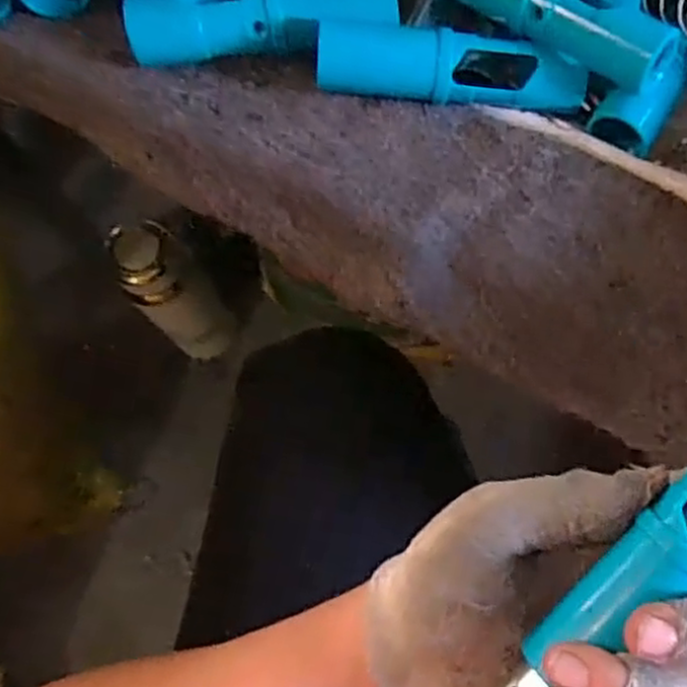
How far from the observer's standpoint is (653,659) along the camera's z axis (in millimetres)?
188

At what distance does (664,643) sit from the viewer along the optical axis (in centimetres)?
18.7

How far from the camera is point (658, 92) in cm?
32.4

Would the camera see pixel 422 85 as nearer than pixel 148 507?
Yes

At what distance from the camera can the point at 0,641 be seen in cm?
81.2

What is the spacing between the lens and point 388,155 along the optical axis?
0.35m

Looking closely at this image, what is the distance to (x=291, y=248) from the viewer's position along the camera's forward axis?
1.237ft

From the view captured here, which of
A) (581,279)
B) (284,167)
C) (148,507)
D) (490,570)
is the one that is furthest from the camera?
(148,507)

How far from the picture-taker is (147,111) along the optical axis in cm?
37.7

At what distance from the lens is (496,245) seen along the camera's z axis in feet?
1.07

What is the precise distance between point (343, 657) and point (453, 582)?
0.05 metres

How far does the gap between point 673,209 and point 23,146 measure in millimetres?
725

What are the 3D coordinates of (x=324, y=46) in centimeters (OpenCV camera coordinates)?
(-0.6, -12.4, 33.0)

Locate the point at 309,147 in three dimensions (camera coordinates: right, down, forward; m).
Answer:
(-0.013, -0.087, 0.350)

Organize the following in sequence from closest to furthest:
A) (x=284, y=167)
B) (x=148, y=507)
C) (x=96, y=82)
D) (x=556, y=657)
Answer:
(x=556, y=657) < (x=284, y=167) < (x=96, y=82) < (x=148, y=507)

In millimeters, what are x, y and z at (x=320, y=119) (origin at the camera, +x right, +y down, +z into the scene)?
(-9, -102, 358)

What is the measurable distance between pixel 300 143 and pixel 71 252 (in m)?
0.61

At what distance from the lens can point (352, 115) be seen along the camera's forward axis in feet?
1.17

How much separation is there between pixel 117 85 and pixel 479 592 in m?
0.29

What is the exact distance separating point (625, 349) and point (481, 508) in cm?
12.4

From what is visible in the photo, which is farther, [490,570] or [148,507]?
[148,507]

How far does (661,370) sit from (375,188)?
0.479ft

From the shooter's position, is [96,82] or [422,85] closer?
[422,85]
